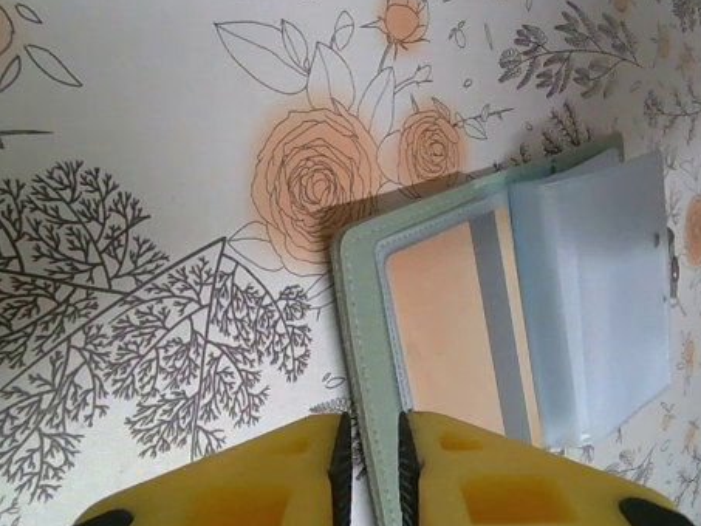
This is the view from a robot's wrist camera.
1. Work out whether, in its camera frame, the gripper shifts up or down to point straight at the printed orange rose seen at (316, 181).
up
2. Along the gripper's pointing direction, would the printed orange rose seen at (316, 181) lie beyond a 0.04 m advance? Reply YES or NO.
YES
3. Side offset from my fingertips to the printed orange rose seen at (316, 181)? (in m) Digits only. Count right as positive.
-0.014
